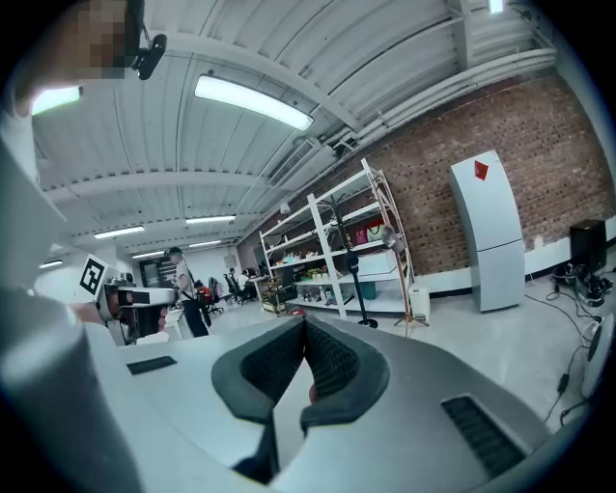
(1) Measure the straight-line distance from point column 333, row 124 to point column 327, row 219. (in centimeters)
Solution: 174cm
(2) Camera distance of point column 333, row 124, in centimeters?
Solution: 190cm
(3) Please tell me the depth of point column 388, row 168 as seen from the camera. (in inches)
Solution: 77in
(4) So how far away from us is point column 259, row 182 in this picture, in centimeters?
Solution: 279cm
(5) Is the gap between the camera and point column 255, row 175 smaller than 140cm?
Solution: no
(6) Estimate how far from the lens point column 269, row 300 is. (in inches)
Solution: 104in
